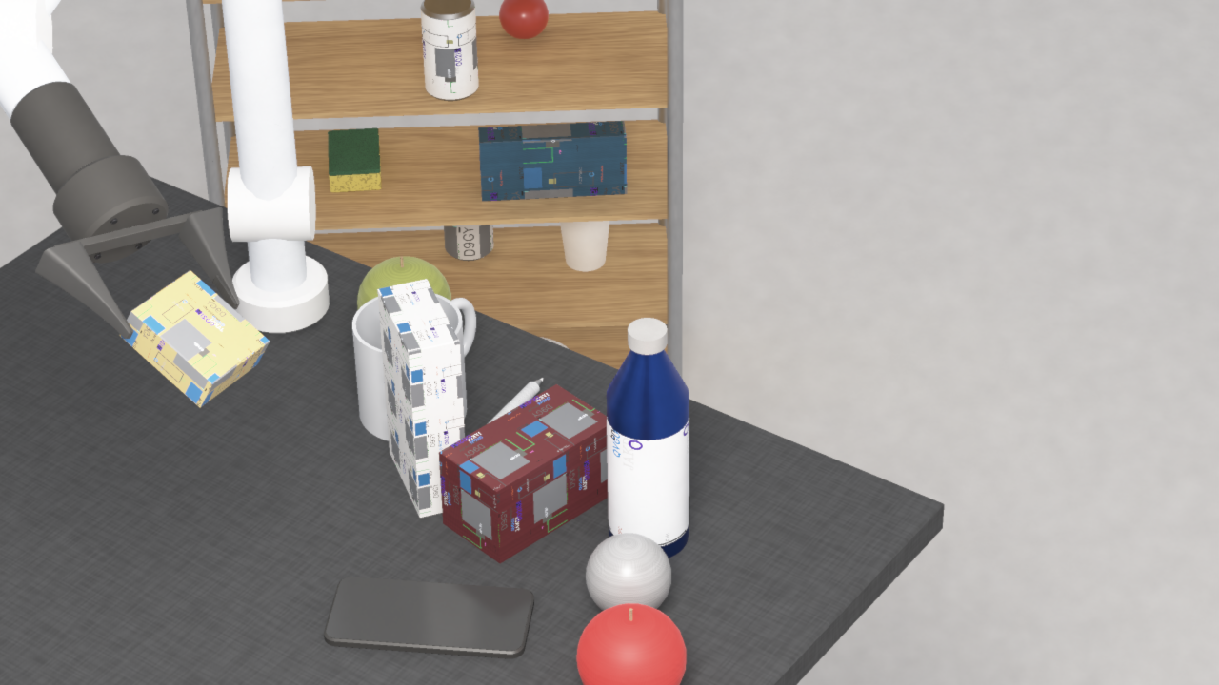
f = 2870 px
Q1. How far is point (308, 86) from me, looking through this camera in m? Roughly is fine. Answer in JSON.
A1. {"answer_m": 3.6}

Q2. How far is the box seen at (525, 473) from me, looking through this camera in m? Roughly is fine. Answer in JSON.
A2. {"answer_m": 2.3}

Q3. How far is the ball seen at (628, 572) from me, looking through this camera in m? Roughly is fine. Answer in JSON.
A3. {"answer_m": 2.2}

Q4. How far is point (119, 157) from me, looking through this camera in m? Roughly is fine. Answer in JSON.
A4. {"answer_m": 2.0}

